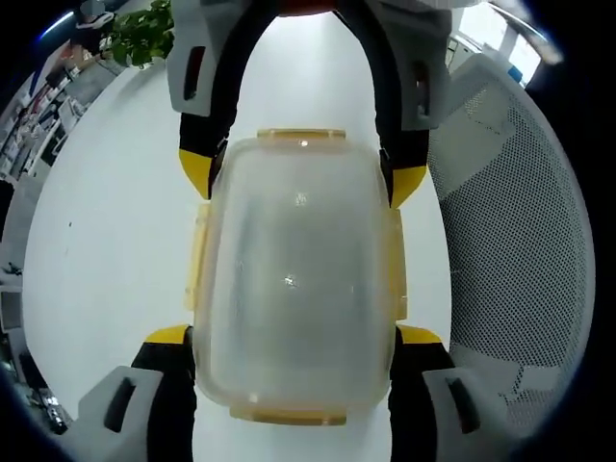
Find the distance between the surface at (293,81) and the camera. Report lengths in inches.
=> Roughly 10.6 inches
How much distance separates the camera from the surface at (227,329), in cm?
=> Roughly 11.9 centimetres
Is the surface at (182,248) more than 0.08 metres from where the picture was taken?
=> Yes
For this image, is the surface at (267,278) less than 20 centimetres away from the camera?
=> Yes
